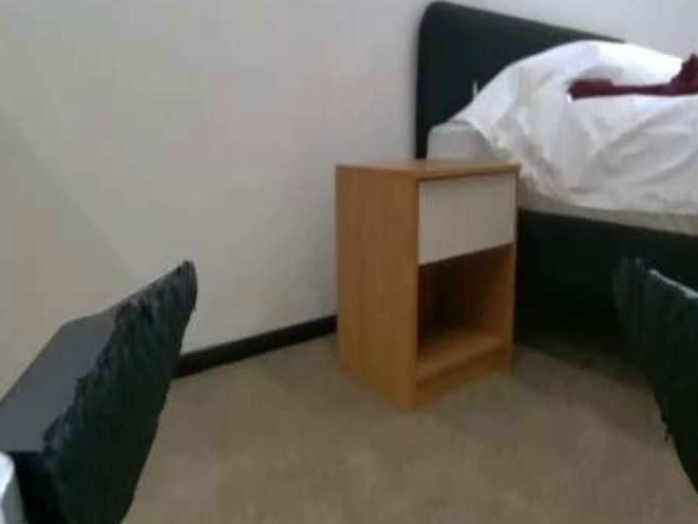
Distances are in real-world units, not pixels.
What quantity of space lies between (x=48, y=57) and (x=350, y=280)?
784 millimetres

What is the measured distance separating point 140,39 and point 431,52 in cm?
92.2

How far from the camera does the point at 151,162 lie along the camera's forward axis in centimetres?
131.0

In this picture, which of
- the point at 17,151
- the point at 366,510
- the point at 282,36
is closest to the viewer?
the point at 366,510

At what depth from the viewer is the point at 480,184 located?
126.3 centimetres

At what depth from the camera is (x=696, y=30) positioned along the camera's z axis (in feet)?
9.566

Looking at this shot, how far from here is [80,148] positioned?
3.985ft

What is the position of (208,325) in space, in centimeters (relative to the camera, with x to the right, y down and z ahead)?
(-39.0, 13.4, 144.4)

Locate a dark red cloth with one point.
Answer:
(691, 79)

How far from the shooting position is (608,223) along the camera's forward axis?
4.090ft

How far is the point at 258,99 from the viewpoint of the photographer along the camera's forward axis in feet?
4.778

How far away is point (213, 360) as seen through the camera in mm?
1457

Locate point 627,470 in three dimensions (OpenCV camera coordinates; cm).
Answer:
(56.4, 31.7, 101.5)

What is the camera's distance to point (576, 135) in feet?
4.260

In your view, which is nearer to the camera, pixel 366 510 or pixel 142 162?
pixel 366 510

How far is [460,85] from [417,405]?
95.9cm

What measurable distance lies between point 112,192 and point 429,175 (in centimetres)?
75.6

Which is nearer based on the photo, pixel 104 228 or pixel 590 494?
pixel 590 494
